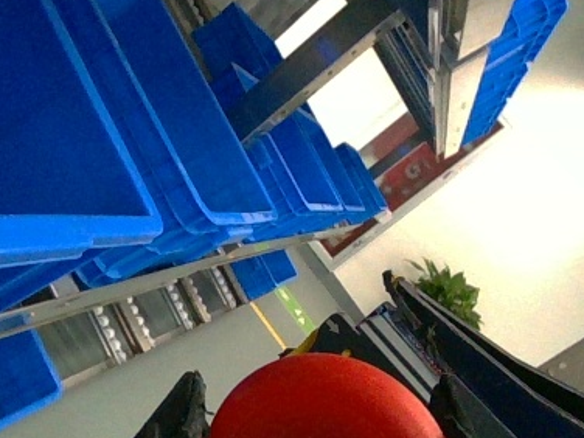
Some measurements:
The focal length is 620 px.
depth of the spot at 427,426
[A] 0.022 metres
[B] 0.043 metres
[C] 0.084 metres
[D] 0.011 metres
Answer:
C
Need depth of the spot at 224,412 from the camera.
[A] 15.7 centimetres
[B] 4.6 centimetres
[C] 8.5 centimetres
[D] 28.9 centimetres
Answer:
C
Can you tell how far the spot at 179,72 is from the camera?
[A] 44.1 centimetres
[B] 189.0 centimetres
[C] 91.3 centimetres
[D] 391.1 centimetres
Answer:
C
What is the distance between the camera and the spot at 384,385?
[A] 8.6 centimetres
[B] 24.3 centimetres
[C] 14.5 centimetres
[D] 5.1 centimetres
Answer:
A
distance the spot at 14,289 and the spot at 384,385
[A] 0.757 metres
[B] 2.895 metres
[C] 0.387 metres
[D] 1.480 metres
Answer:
C
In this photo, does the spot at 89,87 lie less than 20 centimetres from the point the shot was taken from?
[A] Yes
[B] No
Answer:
B
